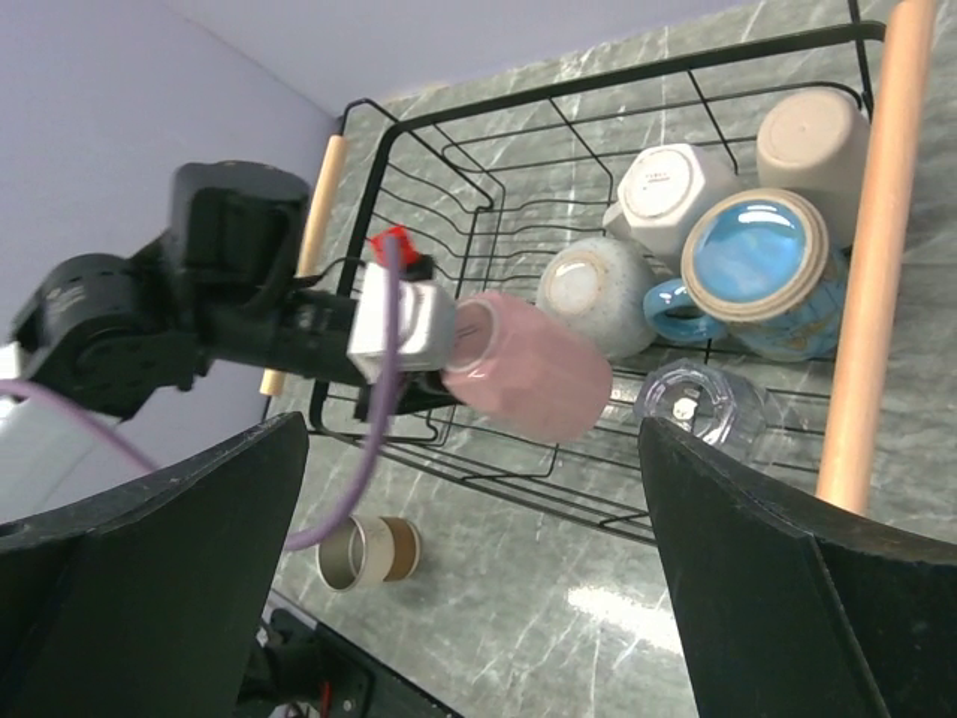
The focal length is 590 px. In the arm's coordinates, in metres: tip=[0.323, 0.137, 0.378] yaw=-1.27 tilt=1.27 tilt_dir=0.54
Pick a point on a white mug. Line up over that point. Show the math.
White mug: at (595, 283)
Going straight down, the gripper lands at: (804, 505)
Offset right in the image ≈ -0.096 m
Offset up in the image ≈ 0.162 m
Image right, in the arm's axes = (cos(yaw), sin(yaw)) = (cos(-1.27), sin(-1.27)) = (0.296, -0.955)
Image up, in the arm's axes = (-sin(yaw), cos(yaw)) = (0.955, 0.296)
Move = offset right × image right + offset up × image up = -0.096 × (0.296, -0.955) + 0.162 × (0.955, 0.296) = (0.126, 0.140) m
New position = tip + move = (0.323, 0.137) + (0.126, 0.140) = (0.449, 0.277) m
Length of the move = √(0.126² + 0.140²) = 0.188 m
Lined up already (within 0.02 m)? 0.188 ≥ 0.02, so no
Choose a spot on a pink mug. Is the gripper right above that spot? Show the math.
Pink mug: at (524, 370)
Going straight down, the gripper lands at: (804, 505)
Offset right in the image ≈ -0.098 m
Offset up in the image ≈ 0.072 m
Image right, in the arm's axes = (cos(yaw), sin(yaw)) = (cos(-1.27), sin(-1.27)) = (0.296, -0.955)
Image up, in the arm's axes = (-sin(yaw), cos(yaw)) = (0.955, 0.296)
Move = offset right × image right + offset up × image up = -0.098 × (0.296, -0.955) + 0.072 × (0.955, 0.296) = (0.040, 0.115) m
New position = tip + move = (0.323, 0.137) + (0.040, 0.115) = (0.363, 0.252) m
Length of the move = √(0.040² + 0.115²) = 0.122 m
Lined up (within 0.02 m)? 0.122 ≥ 0.02, so no
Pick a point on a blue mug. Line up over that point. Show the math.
Blue mug: at (763, 280)
Going straight down, the gripper lands at: (804, 505)
Offset right in the image ≈ 0.026 m, after correcting for the viewing angle (in raw pixels, the point is left of the landing spot)
Offset up in the image ≈ 0.117 m
Image right, in the arm's axes = (cos(yaw), sin(yaw)) = (cos(-1.27), sin(-1.27)) = (0.296, -0.955)
Image up, in the arm's axes = (-sin(yaw), cos(yaw)) = (0.955, 0.296)
Move = offset right × image right + offset up × image up = 0.026 × (0.296, -0.955) + 0.117 × (0.955, 0.296) = (0.119, 0.010) m
New position = tip + move = (0.323, 0.137) + (0.119, 0.010) = (0.442, 0.147) m
Length of the move = √(0.119² + 0.010²) = 0.119 m
Lined up already (within 0.02 m)? 0.119 ≥ 0.02, so no
